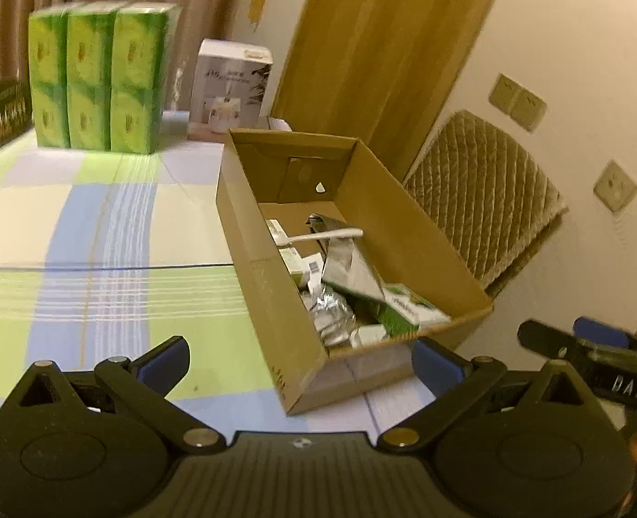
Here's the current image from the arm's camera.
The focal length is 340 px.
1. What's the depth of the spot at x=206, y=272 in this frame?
411 millimeters
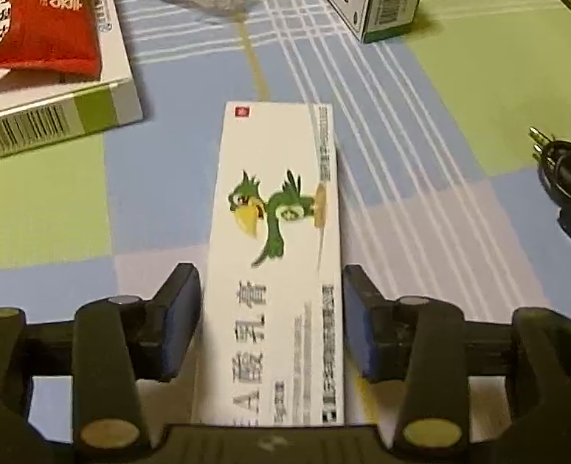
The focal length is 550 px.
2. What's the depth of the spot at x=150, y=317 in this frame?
114 millimeters
